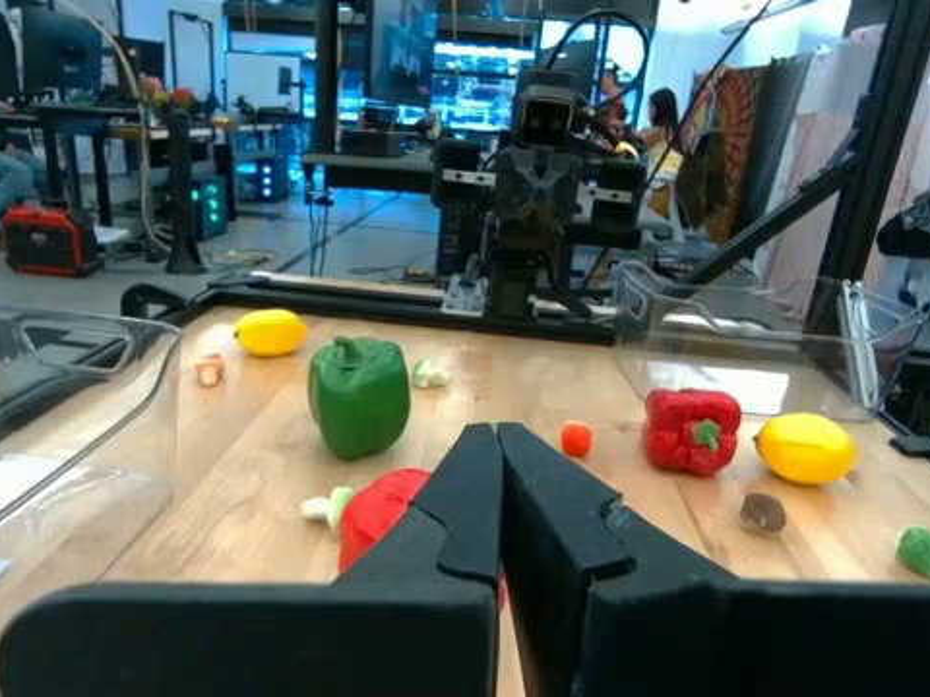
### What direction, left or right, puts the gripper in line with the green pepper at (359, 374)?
left

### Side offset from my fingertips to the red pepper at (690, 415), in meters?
right: 0.180 m

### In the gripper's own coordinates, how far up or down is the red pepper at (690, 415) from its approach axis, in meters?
down: 0.147 m

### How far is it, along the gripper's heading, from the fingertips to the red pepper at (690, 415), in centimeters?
32.9 cm

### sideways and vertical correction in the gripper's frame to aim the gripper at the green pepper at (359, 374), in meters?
left: 0.064 m, down: 0.108 m

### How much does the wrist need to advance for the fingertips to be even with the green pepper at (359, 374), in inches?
12.3 in

